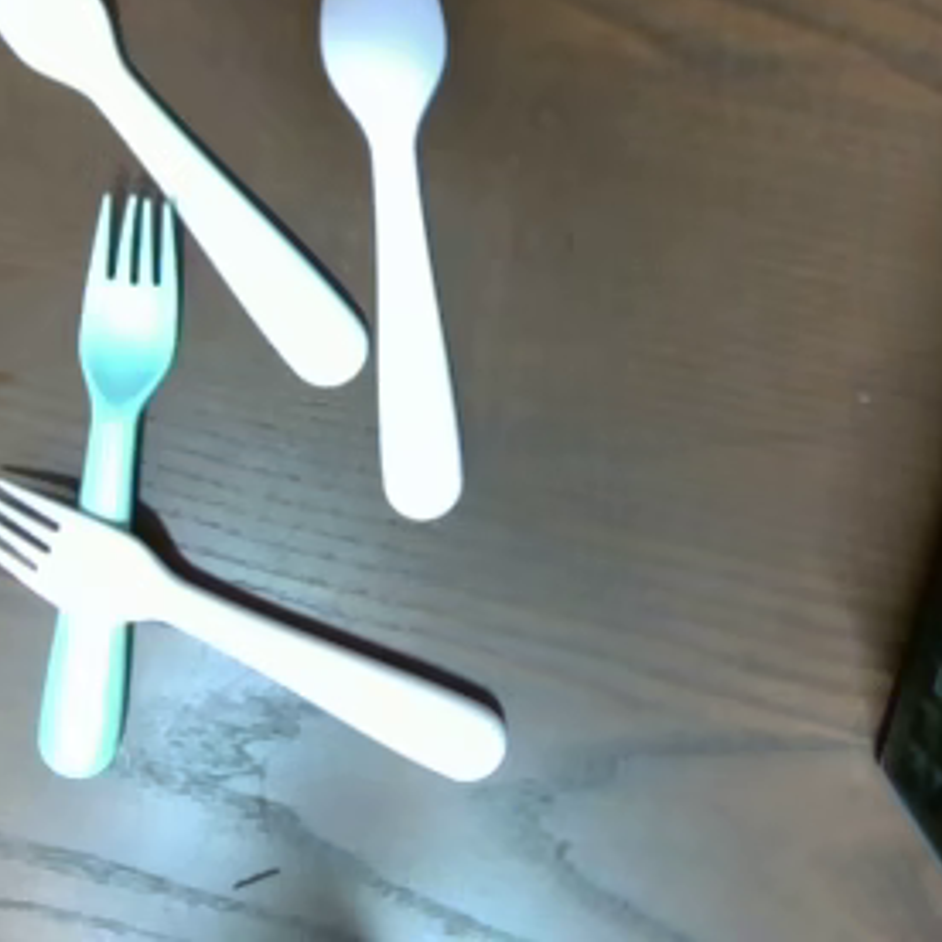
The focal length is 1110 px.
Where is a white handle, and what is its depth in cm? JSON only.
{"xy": [291, 298], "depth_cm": 30.3}
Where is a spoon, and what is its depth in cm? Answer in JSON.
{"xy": [383, 32], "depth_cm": 29.8}
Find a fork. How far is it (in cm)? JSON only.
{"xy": [42, 1], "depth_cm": 29.4}
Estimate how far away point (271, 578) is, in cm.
31.1
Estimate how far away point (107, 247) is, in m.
0.301
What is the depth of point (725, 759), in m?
0.319
